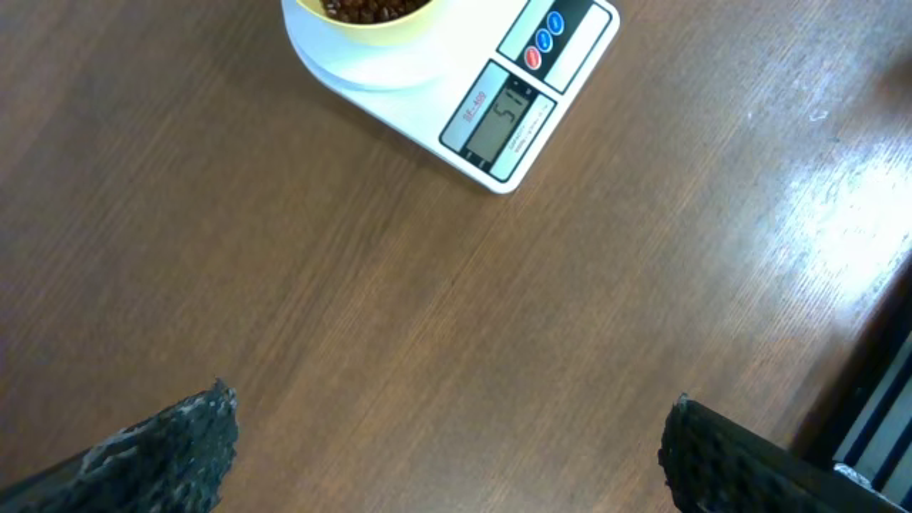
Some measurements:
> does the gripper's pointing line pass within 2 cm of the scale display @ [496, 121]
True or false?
False
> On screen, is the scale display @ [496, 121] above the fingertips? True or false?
True
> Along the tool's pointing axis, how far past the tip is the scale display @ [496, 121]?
10.0 in
